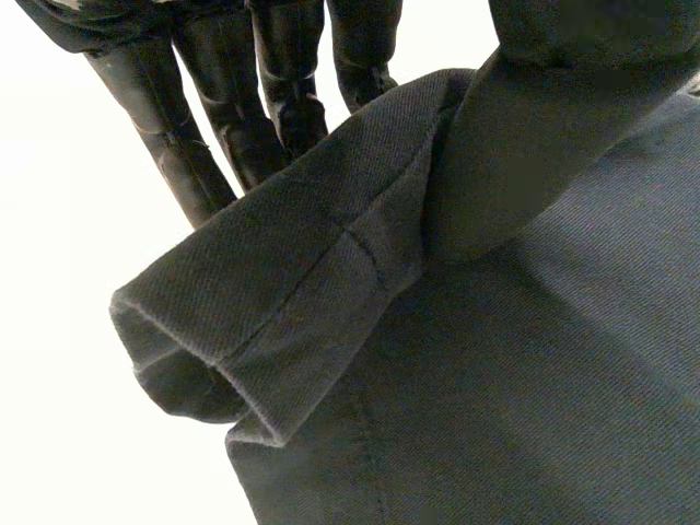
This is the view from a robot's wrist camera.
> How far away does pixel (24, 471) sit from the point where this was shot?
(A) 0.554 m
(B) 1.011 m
A
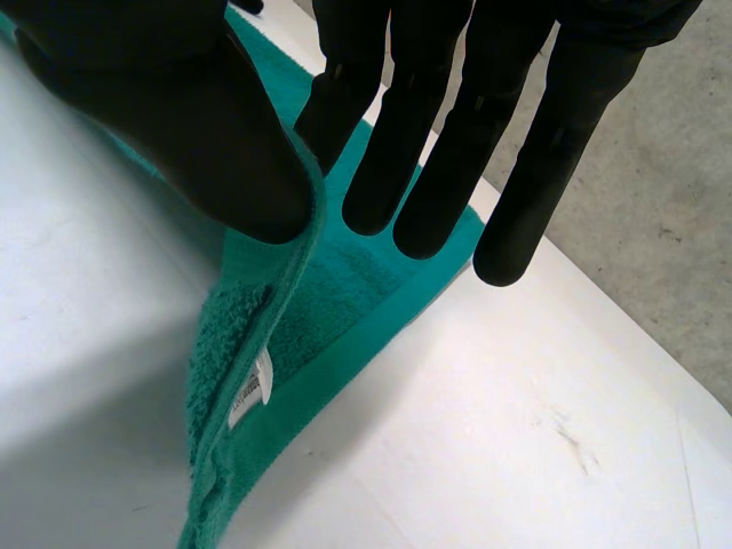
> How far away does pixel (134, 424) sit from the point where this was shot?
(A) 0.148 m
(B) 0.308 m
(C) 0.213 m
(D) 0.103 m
A
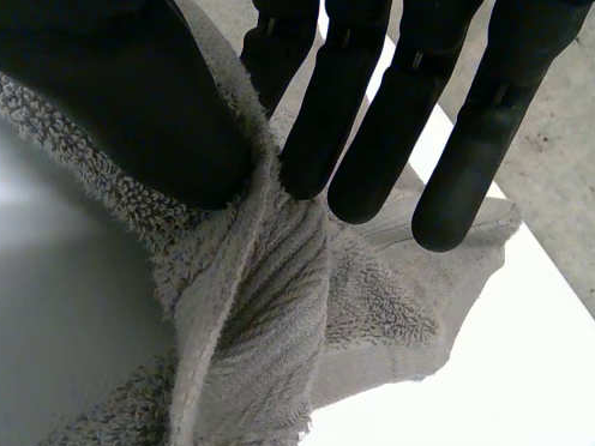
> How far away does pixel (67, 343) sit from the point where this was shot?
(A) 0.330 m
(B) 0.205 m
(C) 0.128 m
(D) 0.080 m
C
